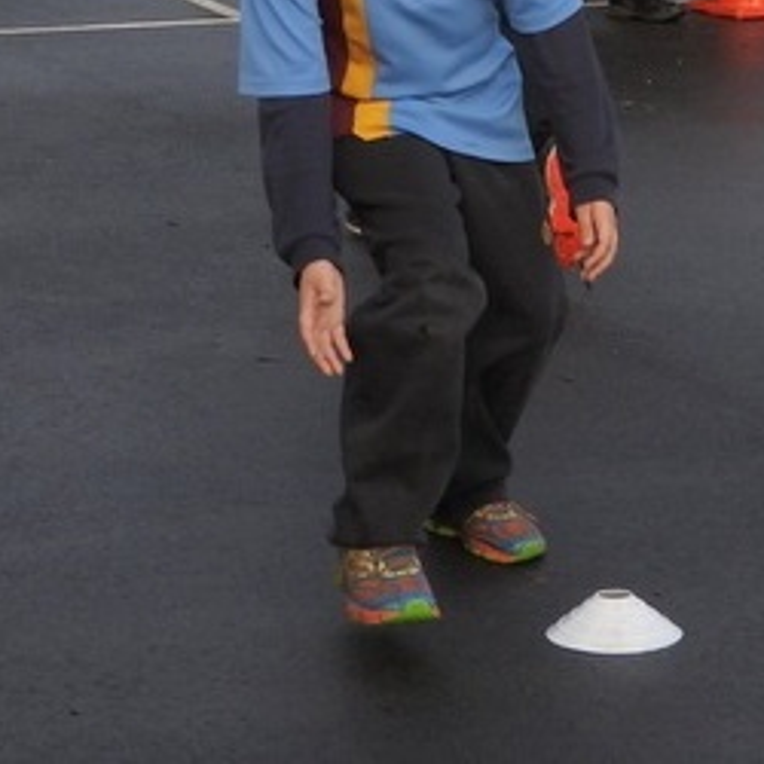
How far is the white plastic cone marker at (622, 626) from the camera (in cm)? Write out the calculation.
Edge pixels: (545, 632), (683, 633)
Actual size parallel to the image plane ~ 22.2 cm
Size in the image = sqrt((683 - 545)**2 + (633 - 632)**2) = 138 px
Focal length ~ 3780 px
Depth = focal length * actual size / size in the image = 3780 * 22.2 / 138 = 608.1 cm
